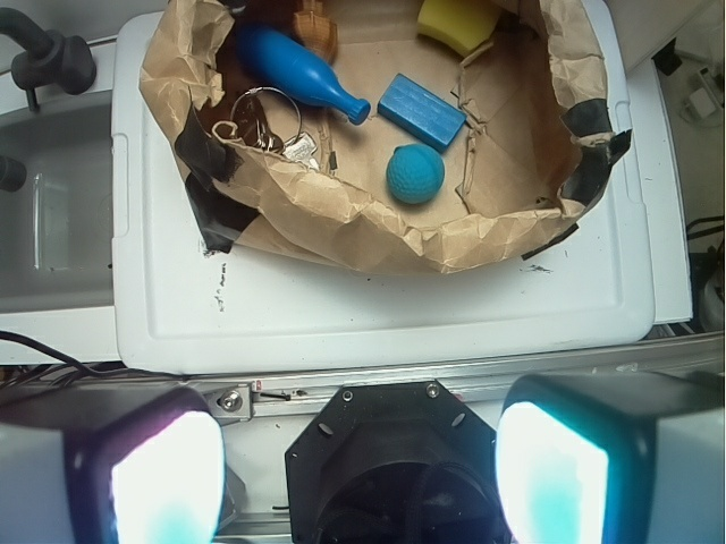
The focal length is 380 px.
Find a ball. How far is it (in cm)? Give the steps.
Position in the image: (414, 172)
Edges: (415, 143), (415, 204)
Span in the image = 204 − 143 = 61 px
Physical span ≈ 4.1 cm
Depth = focal length × physical span ÷ span in the image = 380 × 4.1 ÷ 61 = 25.5 cm
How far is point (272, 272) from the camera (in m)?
0.28
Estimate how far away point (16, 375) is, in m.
0.30
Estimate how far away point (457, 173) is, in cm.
27.9
